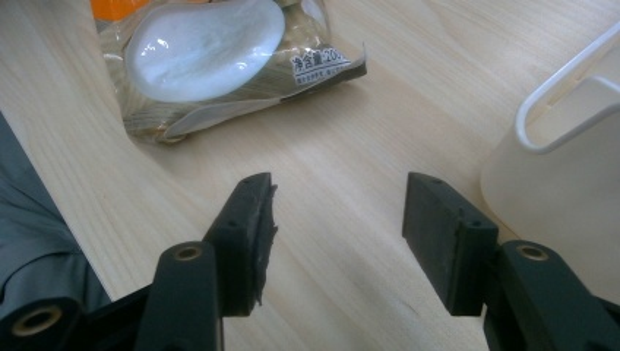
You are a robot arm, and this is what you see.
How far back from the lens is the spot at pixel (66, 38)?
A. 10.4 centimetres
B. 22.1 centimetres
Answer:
B. 22.1 centimetres
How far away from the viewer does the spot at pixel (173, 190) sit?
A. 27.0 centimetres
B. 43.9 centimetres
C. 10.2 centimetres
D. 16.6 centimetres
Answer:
D. 16.6 centimetres
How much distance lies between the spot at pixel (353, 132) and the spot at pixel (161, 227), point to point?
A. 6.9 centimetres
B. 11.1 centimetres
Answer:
B. 11.1 centimetres
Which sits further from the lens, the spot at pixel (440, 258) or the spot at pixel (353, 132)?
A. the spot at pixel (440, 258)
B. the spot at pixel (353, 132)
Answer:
B. the spot at pixel (353, 132)
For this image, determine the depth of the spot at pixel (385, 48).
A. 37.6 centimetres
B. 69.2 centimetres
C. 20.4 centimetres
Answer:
C. 20.4 centimetres
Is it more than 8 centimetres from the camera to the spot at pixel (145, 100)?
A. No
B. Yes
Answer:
B. Yes
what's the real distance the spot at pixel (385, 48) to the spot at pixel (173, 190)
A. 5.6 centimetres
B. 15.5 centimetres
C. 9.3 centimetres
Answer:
B. 15.5 centimetres
